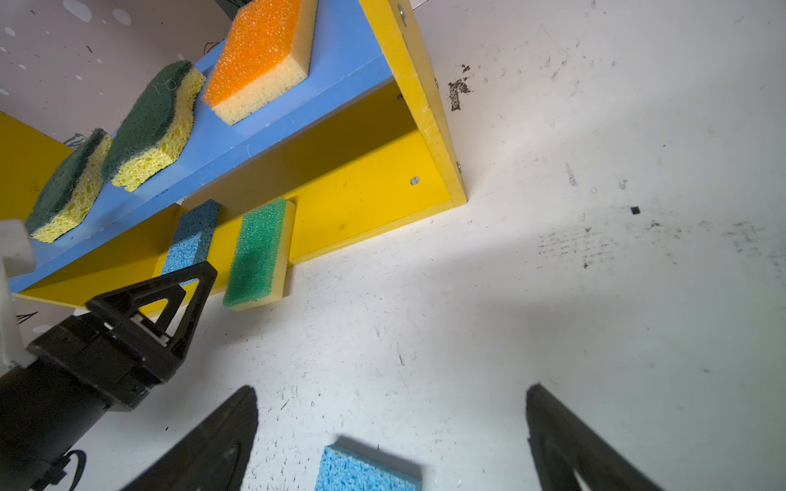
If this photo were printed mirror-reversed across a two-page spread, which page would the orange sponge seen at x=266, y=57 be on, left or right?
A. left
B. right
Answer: B
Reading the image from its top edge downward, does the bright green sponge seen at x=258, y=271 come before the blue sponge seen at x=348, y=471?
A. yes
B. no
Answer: A
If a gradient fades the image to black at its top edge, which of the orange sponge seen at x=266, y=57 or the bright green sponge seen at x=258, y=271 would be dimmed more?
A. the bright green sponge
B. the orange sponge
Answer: B
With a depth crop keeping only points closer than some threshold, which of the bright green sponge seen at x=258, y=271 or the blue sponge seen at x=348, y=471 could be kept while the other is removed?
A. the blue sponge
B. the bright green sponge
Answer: A
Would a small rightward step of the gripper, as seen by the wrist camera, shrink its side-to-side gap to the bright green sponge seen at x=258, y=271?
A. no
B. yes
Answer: A
